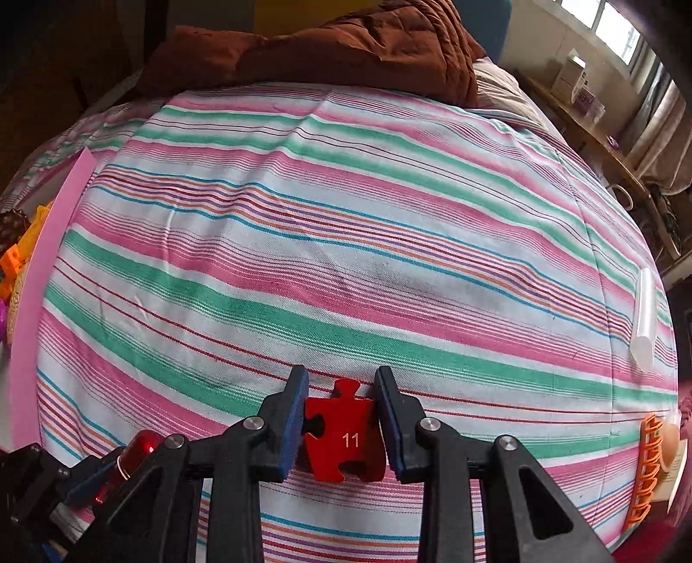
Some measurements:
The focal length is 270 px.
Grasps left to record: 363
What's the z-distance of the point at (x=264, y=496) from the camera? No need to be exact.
4 inches
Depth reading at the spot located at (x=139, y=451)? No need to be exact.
3 inches
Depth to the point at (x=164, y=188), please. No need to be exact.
6 inches
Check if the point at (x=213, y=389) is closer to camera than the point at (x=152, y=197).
yes
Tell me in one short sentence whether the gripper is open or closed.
The gripper is closed on a red piece.
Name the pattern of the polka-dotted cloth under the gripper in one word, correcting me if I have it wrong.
Striped
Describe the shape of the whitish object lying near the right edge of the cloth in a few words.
A straight, narrow cylinder
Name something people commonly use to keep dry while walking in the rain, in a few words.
An umbrella or raincoat
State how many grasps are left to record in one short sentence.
There are 363 grasps left to record.
